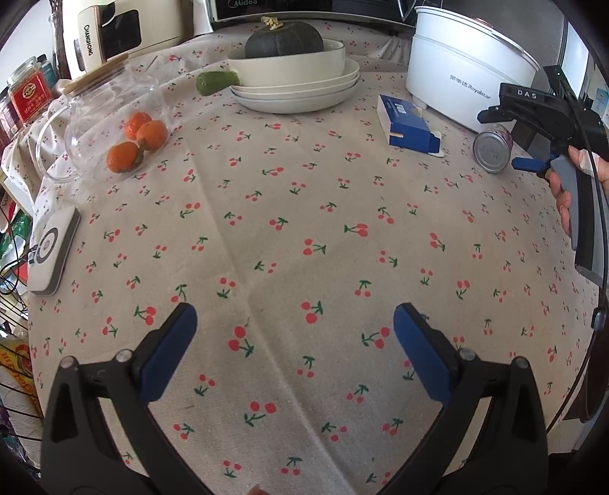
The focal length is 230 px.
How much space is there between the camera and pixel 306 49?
0.201 metres

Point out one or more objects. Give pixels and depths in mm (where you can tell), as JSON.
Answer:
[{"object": "brown bin", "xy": [589, 392]}, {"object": "dark pumpkin", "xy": [283, 41], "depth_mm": 192}, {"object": "can", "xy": [493, 150]}]

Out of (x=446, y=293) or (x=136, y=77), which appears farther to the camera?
(x=136, y=77)

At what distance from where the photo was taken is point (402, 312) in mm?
96

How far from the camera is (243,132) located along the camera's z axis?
0.748 ft

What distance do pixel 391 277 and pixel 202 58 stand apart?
1.240 feet

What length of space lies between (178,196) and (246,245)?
3.23 inches

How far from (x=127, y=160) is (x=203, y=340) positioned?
0.199m

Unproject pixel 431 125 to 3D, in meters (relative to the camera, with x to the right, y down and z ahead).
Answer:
(0.185, -0.154, 0.250)

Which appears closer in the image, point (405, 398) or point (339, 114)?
point (405, 398)

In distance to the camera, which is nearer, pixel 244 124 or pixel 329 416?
pixel 329 416

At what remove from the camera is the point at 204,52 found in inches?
9.78

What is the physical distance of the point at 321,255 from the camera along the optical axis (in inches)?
5.84

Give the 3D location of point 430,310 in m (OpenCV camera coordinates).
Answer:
(0.086, 0.045, 0.126)

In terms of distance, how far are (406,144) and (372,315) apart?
0.176 meters

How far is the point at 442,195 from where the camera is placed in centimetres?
17.0

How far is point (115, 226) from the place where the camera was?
161 millimetres

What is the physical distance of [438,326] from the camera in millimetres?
119
